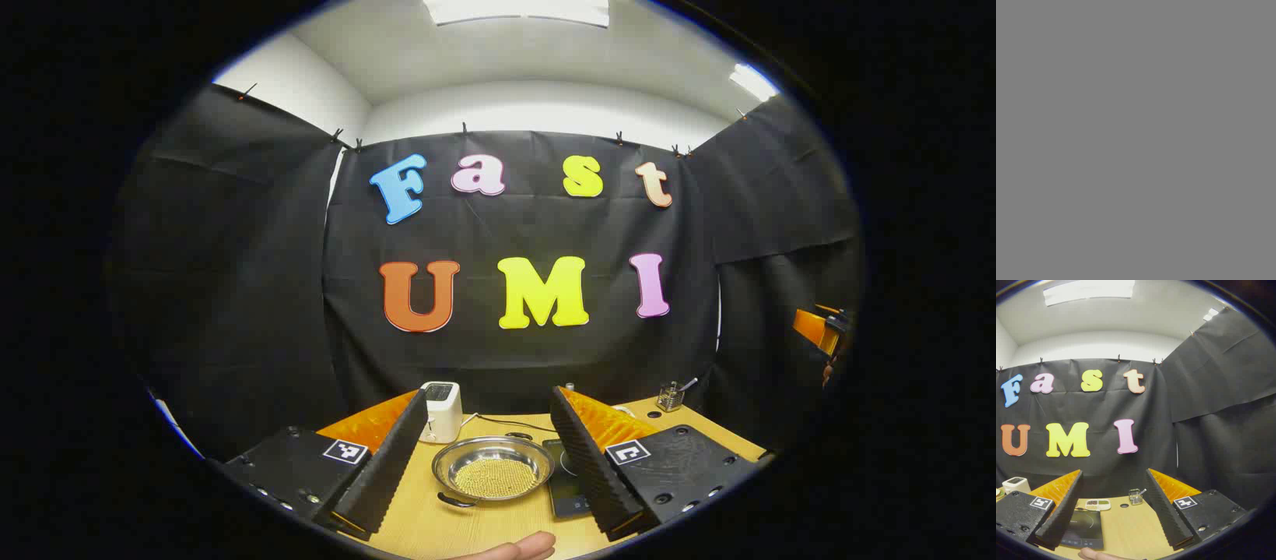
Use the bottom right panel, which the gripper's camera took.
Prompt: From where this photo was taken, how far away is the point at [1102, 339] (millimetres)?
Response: It's roughly 1681 millimetres from the lens.

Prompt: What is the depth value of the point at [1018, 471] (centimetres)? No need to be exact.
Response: The camera is 60 centimetres from the point at [1018, 471].

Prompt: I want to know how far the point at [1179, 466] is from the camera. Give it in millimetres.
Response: 972 millimetres.

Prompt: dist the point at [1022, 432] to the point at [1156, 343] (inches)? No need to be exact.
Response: Best guess: 104 inches.

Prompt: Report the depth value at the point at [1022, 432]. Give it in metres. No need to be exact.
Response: Approximately 0.70 metres.

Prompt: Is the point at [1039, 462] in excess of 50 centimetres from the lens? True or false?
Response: True.

